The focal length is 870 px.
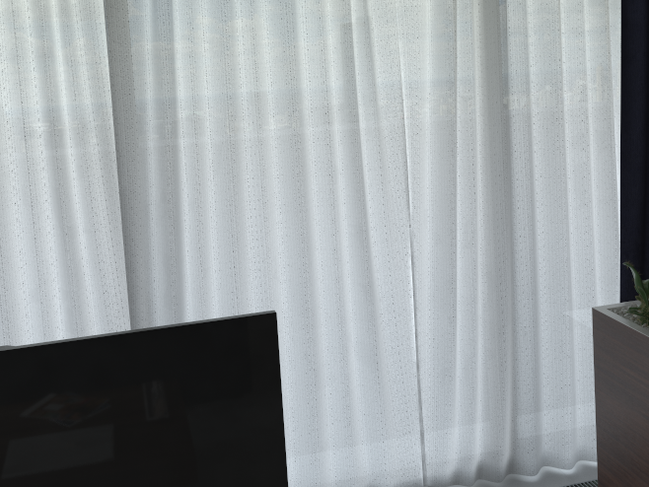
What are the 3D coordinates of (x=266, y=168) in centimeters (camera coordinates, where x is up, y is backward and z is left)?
(28, -329, 22)

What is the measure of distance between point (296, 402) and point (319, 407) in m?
0.09

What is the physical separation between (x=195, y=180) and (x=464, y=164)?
1083 mm

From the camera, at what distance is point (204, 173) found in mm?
3256

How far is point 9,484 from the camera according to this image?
1.94 m

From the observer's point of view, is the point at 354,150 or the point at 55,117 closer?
the point at 55,117

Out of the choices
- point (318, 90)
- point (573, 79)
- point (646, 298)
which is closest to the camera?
point (646, 298)

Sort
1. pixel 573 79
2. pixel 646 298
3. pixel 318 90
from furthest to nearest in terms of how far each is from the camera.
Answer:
pixel 573 79, pixel 318 90, pixel 646 298

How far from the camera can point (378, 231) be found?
348 cm

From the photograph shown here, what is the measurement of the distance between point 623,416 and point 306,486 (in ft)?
4.37

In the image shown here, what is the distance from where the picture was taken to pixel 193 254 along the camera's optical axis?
10.8 feet

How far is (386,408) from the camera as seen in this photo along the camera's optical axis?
361cm

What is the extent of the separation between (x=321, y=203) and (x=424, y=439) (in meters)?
1.07

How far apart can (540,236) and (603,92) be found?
65 cm

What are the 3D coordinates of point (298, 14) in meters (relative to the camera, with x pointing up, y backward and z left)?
(0.87, -3.23, 0.10)

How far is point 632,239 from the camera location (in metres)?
3.69

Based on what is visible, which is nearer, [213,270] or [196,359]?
[196,359]

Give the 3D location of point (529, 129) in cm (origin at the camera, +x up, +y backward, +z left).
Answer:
(46, -352, -83)

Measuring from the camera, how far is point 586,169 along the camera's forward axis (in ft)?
11.9

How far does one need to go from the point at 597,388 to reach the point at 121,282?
171cm

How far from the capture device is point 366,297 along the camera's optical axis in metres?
3.47

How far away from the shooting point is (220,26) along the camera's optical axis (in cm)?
310

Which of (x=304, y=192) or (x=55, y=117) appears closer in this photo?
(x=55, y=117)
